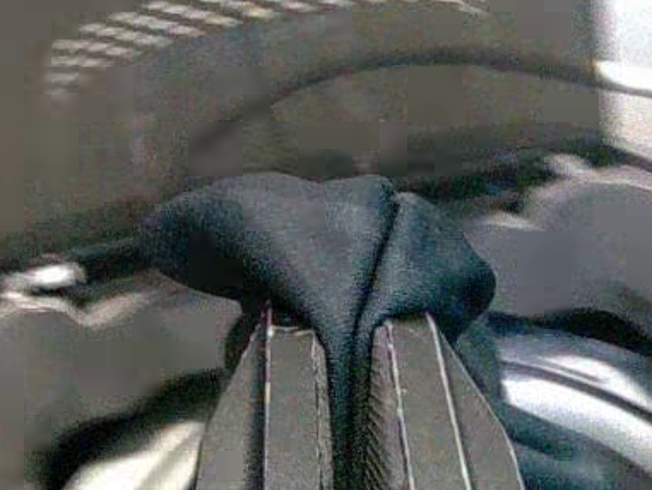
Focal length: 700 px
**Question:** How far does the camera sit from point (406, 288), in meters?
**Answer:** 0.091 m.

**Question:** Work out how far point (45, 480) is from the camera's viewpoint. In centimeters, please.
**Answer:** 40.3 cm.

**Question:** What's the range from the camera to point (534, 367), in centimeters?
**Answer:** 48.9 cm.

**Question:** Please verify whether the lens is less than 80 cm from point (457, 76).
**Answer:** Yes.

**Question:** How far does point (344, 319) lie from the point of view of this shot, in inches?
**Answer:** 3.4 in.

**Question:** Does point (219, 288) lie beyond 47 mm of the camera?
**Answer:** Yes.

